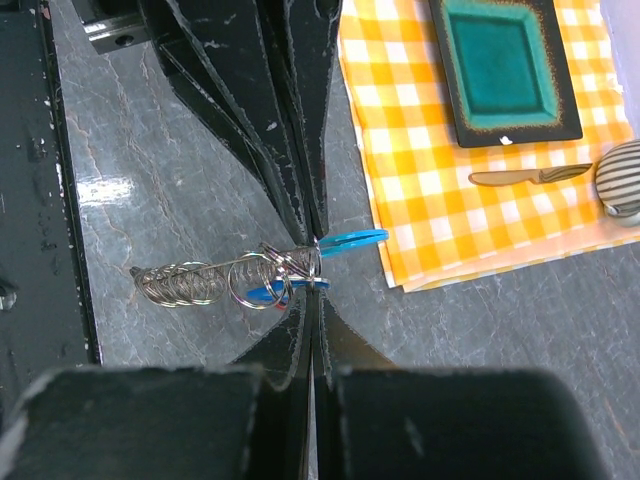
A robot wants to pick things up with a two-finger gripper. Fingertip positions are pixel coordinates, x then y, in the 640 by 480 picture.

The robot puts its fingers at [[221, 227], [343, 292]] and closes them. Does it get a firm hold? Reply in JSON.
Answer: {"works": true}

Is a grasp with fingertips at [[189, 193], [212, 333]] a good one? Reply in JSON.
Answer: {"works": false, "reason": "slips"}

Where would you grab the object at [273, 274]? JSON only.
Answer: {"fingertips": [[252, 221], [280, 319]]}

